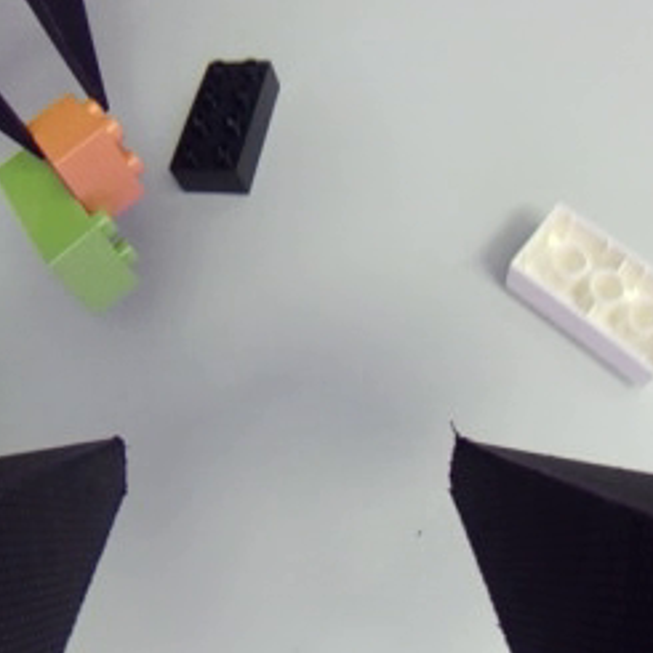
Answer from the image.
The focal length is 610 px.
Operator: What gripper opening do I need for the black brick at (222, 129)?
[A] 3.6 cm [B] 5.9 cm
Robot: [A] 3.6 cm
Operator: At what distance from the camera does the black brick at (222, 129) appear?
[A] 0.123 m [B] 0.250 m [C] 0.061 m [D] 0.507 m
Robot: [B] 0.250 m
